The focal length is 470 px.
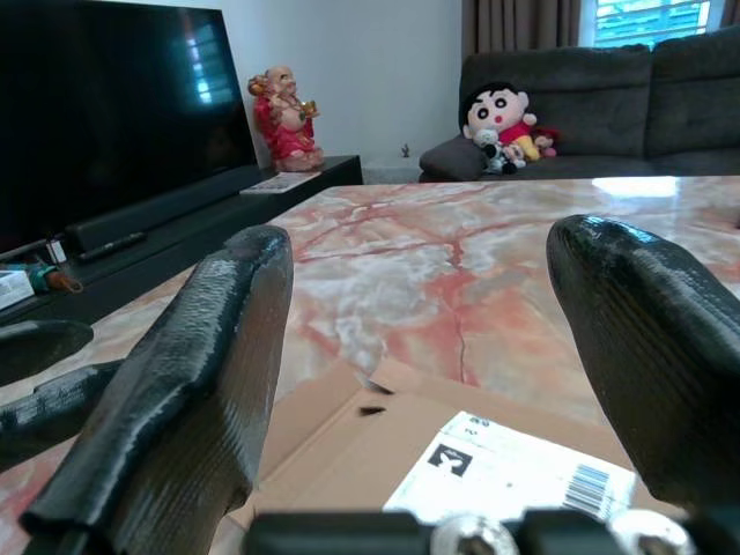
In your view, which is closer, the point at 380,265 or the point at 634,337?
the point at 634,337

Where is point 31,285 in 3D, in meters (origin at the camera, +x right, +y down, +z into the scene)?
(-0.762, 0.035, 1.070)

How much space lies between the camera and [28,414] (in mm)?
182

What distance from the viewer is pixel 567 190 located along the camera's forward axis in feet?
2.416

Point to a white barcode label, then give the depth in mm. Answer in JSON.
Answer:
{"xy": [510, 474], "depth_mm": 247}

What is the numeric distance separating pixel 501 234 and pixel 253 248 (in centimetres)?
55.6

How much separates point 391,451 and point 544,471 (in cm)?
8.3

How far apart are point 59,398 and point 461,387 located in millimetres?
235

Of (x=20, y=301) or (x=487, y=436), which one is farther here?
(x=20, y=301)

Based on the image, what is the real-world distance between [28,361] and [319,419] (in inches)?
6.78

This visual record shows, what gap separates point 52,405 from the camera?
18.8 cm

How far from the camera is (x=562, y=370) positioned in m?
0.337

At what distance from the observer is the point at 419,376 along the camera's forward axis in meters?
0.343

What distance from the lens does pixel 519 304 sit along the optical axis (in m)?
0.430

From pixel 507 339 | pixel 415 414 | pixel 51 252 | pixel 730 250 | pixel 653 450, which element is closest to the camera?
pixel 653 450

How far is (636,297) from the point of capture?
0.067 meters

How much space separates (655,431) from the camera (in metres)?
0.067

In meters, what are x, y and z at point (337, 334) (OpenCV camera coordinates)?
(-0.027, 0.058, 0.424)
